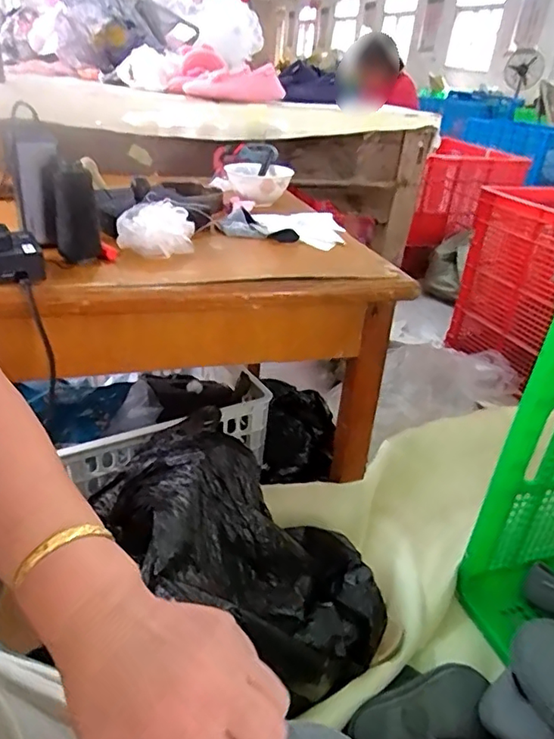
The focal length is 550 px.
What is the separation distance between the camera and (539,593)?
91.9 cm

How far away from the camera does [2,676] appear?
0.352 metres

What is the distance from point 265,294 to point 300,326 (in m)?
0.069

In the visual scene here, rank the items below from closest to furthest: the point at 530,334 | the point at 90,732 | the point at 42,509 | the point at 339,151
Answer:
the point at 90,732 < the point at 42,509 < the point at 339,151 < the point at 530,334

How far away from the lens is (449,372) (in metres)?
1.451

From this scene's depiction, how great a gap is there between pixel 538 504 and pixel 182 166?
0.961m

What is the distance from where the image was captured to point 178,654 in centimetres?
26.6

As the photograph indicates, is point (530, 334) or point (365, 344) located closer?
point (365, 344)

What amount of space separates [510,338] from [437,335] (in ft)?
1.664

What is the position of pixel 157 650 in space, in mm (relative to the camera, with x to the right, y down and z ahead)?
(-59, 138, 269)

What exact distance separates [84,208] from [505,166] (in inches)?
82.08

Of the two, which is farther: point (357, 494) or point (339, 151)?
point (339, 151)

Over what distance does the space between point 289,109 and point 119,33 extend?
1.991 feet

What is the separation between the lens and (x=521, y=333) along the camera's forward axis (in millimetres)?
1559

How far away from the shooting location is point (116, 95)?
153.6cm

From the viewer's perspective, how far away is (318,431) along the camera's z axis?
116.8 centimetres

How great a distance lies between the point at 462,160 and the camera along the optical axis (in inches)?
94.08

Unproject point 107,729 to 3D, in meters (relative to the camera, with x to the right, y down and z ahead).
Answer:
(-0.079, 0.167, 0.253)

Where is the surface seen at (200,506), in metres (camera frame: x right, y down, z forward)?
(-0.086, 0.154, 0.612)

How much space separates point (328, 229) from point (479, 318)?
98.0cm

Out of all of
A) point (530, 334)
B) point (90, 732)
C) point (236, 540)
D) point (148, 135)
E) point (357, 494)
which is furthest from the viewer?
point (530, 334)

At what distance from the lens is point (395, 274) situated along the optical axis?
72.3 cm
